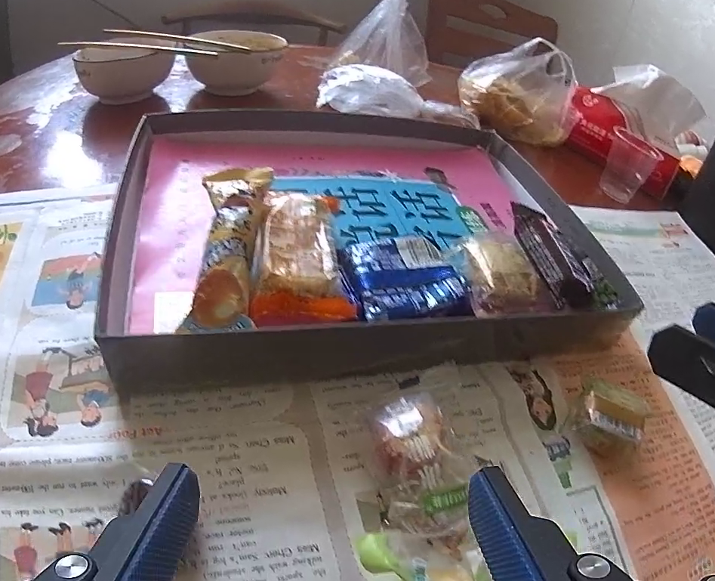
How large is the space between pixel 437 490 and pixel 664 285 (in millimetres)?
340

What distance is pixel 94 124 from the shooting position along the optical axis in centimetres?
38.5

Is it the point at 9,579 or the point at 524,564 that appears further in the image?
the point at 9,579

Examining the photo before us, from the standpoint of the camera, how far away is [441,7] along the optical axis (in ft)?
3.539

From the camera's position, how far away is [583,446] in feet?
0.717

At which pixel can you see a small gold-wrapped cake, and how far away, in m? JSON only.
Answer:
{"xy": [612, 419], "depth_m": 0.207}

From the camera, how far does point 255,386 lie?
0.206 meters

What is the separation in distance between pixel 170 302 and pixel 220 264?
39 mm

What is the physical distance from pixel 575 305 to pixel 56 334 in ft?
0.909

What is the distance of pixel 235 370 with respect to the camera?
19.6 centimetres

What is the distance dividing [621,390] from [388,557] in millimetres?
164

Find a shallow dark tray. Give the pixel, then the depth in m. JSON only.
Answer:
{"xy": [348, 355], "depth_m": 0.207}

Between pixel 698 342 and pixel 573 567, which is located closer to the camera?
pixel 573 567

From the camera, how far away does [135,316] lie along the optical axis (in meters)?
0.209

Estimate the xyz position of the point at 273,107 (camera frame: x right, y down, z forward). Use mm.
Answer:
(-86, -195, 462)

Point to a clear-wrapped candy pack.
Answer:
[412,446]

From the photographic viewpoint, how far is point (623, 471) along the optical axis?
0.212 metres

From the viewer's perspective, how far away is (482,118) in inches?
20.20

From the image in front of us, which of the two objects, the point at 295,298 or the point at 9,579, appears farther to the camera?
the point at 295,298

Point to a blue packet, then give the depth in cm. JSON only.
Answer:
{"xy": [401, 287], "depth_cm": 22.9}

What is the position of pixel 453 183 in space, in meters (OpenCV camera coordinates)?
(0.078, -0.089, 0.372)
